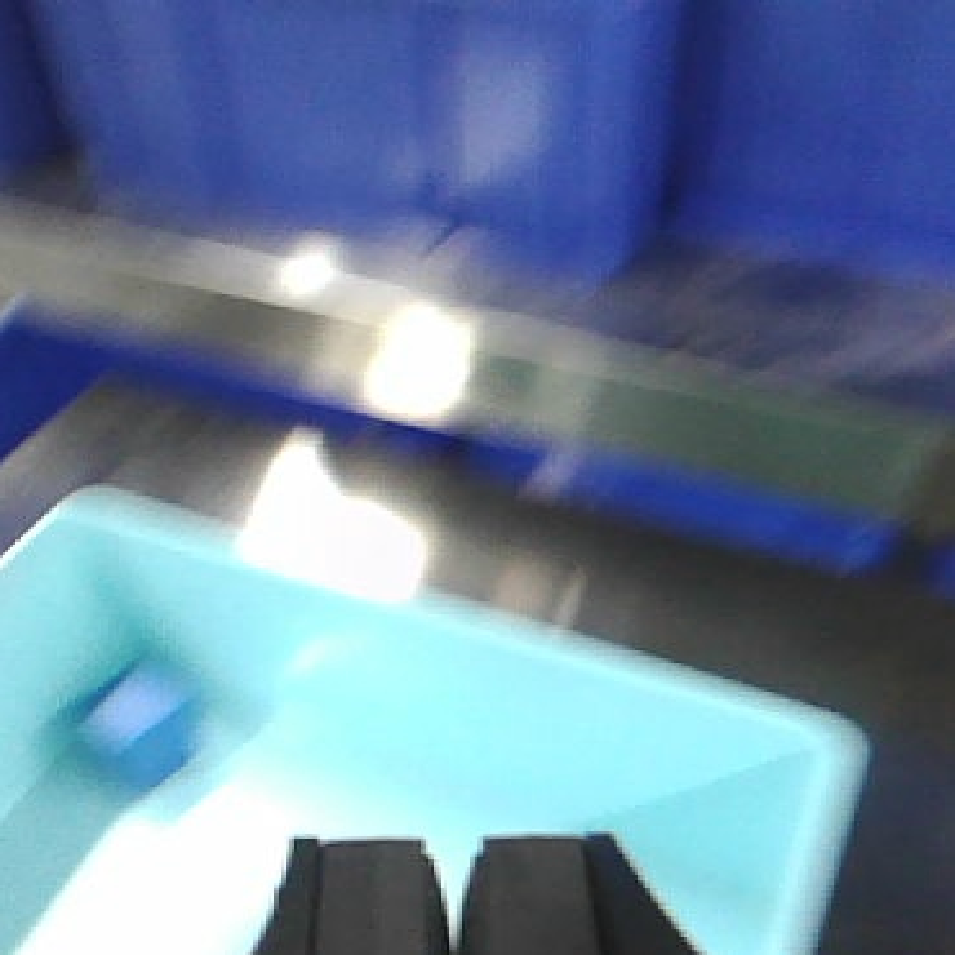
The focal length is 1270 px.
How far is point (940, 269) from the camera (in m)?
0.634
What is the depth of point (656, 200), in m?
0.663
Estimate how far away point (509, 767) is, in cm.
50.2
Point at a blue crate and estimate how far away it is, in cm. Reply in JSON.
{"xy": [504, 122], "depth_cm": 60.6}
